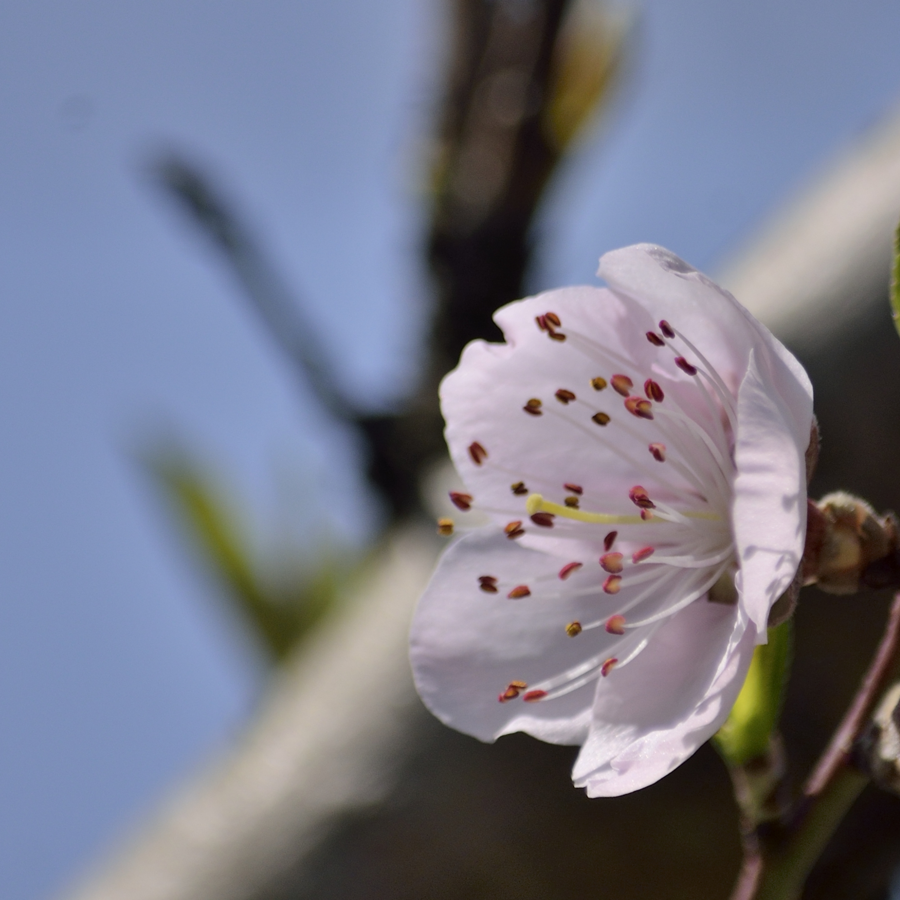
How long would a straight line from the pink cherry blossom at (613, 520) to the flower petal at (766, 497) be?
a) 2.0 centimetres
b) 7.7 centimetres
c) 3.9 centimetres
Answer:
a
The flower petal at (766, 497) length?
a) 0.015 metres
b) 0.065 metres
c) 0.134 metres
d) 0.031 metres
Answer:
a
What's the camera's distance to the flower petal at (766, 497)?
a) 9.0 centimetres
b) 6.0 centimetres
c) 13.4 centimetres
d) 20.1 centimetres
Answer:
a
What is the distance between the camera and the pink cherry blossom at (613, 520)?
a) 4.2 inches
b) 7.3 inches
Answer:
a
